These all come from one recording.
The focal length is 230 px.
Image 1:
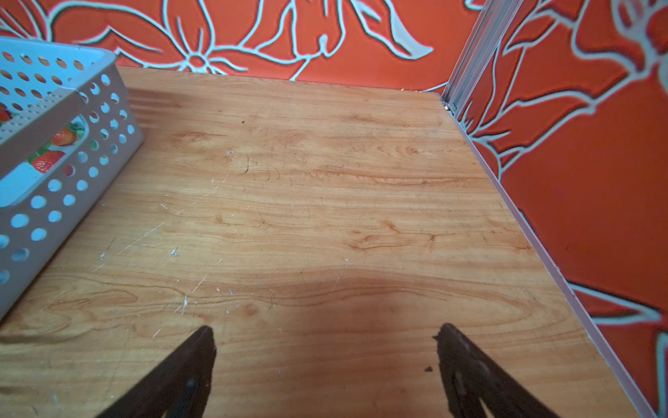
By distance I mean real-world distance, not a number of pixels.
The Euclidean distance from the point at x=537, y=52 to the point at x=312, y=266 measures 36cm.
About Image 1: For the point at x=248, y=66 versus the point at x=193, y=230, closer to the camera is the point at x=193, y=230.
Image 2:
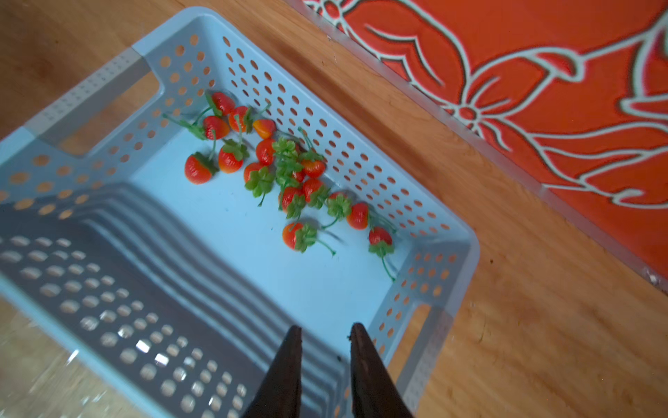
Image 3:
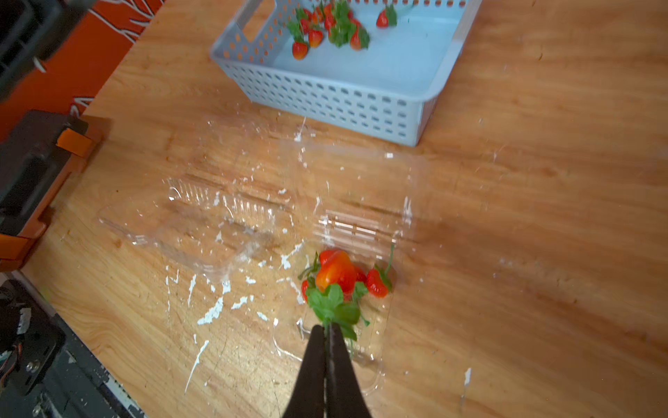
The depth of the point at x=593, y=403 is 17cm.
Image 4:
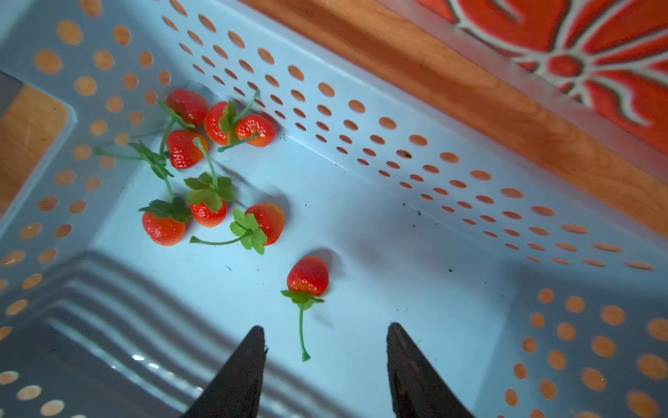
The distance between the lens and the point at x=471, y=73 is 19cm.
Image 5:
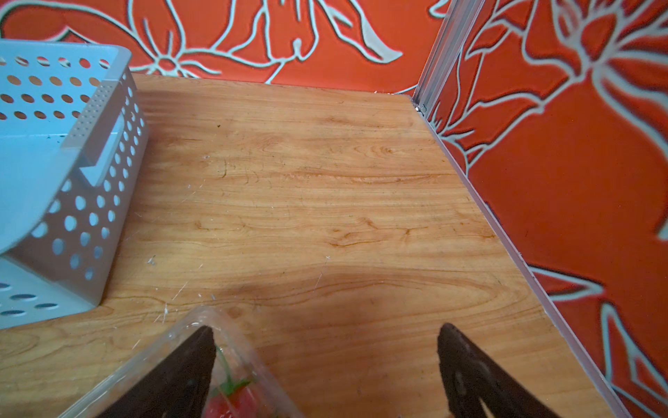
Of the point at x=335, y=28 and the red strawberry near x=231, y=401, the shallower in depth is the red strawberry near x=231, y=401.
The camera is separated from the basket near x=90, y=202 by 16cm.
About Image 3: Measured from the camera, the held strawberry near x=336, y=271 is 21cm away.
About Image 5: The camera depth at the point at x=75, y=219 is 14cm.
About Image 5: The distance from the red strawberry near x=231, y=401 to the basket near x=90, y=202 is 15cm.
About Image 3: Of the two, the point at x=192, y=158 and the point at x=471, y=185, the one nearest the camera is the point at x=471, y=185.
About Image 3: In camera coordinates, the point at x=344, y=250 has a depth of 25cm.
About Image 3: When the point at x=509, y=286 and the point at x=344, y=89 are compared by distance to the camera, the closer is the point at x=509, y=286.
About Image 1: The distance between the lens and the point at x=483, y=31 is 36cm.
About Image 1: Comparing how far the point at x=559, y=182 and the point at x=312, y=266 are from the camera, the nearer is the point at x=312, y=266.
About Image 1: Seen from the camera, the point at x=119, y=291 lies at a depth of 16cm.
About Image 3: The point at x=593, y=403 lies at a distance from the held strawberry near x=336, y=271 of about 20cm.
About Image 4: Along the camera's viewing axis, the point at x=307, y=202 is 17cm out.
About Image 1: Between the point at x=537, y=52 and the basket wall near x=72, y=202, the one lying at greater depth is the point at x=537, y=52.
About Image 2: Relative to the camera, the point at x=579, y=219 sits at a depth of 34cm.
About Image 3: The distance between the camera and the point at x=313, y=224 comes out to 28cm.
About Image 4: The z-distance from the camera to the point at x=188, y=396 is 15cm.
